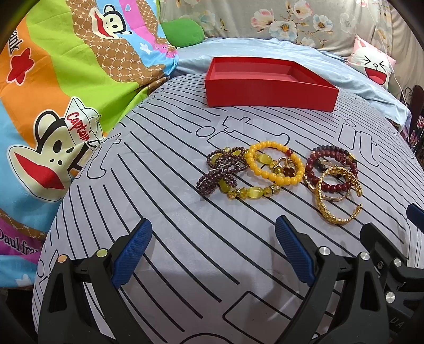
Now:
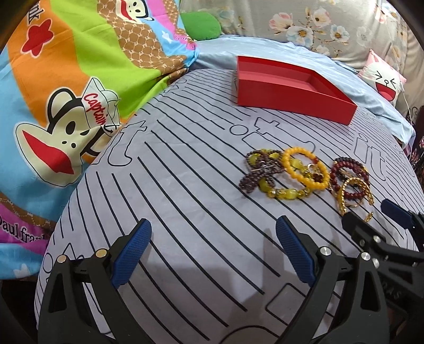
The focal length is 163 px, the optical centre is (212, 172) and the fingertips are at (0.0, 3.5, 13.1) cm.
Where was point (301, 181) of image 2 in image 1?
[267, 177]
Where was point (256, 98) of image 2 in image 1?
[226, 97]
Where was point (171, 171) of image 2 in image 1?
[136, 179]
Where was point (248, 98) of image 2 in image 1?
[217, 98]
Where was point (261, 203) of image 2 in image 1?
[220, 205]
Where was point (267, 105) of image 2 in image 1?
[239, 102]
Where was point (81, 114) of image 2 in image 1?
[65, 133]
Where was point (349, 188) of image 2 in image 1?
[331, 179]
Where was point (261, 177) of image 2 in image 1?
[217, 177]
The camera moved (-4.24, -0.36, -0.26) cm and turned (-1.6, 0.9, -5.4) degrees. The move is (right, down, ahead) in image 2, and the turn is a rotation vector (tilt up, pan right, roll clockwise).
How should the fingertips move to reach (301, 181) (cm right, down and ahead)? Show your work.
In image 1: (267, 177)
Lens distortion: too large to triangulate
Depth by eye ≈ 14.6 cm
Right of the camera ≈ 8.9 cm
Down from the camera ≈ 0.9 cm
Offset = (right, down, depth) − fingertips = (8.9, 0.9, 14.6) − (0.0, 3.5, 13.1) = (8.9, -2.6, 1.5) cm
Is that point where the fingertips would close? no
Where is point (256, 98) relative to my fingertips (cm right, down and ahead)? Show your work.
In image 1: (226, 97)
Lens distortion: too large to triangulate
Depth by eye ≈ 24.2 cm
Right of the camera ≈ 7.3 cm
Down from the camera ≈ -12.0 cm
Offset = (right, down, depth) − fingertips = (7.3, -12.0, 24.2) − (0.0, 3.5, 13.1) = (7.3, -15.5, 11.1) cm
Is that point where the fingertips would close? no
